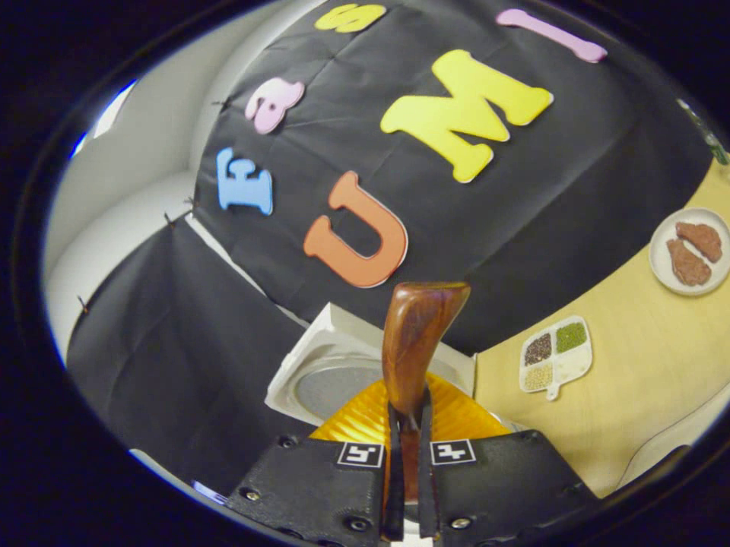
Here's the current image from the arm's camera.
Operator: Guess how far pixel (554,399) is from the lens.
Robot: 28.0 cm.
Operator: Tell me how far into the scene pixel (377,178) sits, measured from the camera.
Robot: 56.1 cm.
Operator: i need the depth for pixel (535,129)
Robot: 33.9 cm.
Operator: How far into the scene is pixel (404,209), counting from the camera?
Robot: 56.6 cm.
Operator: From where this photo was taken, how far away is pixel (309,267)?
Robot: 77.0 cm.
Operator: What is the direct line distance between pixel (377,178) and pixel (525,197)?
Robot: 35.3 cm.
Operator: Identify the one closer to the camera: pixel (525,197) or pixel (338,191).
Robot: Pixel (525,197).
